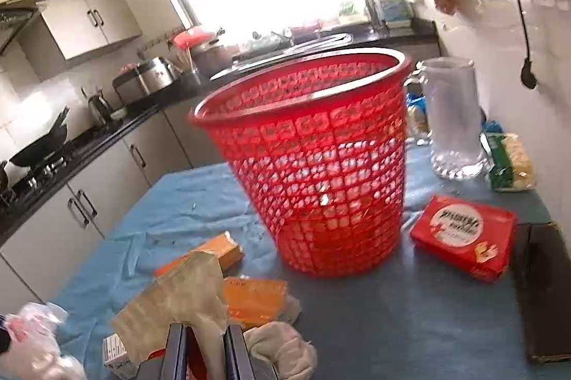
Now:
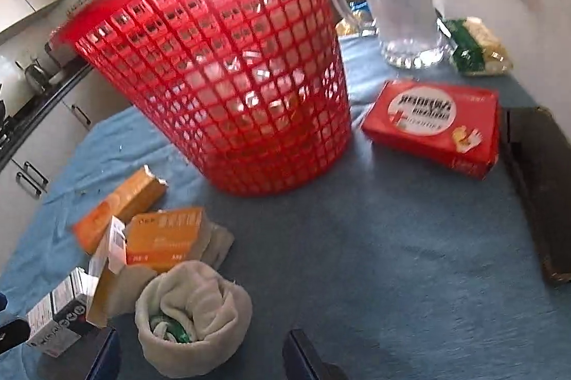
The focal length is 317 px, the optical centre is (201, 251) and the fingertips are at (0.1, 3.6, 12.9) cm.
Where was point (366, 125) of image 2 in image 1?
[412, 232]
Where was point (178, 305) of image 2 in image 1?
[266, 353]
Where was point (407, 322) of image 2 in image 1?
out of view
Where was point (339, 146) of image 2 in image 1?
[390, 248]
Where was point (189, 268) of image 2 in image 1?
[279, 327]
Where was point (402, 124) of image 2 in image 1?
[439, 235]
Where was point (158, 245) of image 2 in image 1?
[248, 305]
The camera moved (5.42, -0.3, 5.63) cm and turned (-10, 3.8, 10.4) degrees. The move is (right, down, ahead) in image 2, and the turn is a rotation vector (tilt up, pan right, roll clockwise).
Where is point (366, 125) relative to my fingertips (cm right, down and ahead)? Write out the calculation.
Same point in image 1: (412, 232)
Lens distortion: too large to triangulate
Estimated depth: about 20.2 cm
Right of the camera: about 12.5 cm
Down from the camera: about -9.6 cm
From the fingertips = (right, down, depth) - fingertips = (12.5, -9.6, 20.2) - (0.1, 3.6, 12.9) = (12.4, -13.2, 7.3) cm
Is that point where the fingertips would close? no
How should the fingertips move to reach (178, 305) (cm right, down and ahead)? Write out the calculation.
Same point in image 1: (266, 353)
Lens distortion: too large to triangulate
Estimated depth: about 16.7 cm
Right of the camera = (x - centre x) * depth / focal length = (178 - 201) * 16.7 / 317 = -1.2 cm
Down from the camera = (y - centre y) * depth / focal length = (305 - 251) * 16.7 / 317 = 2.8 cm
From the fingertips = (right, down, depth) - fingertips = (-1.2, 2.8, 16.7) - (0.1, 3.6, 12.9) = (-1.3, -0.8, 3.8) cm
Is that point where the fingertips would close? no
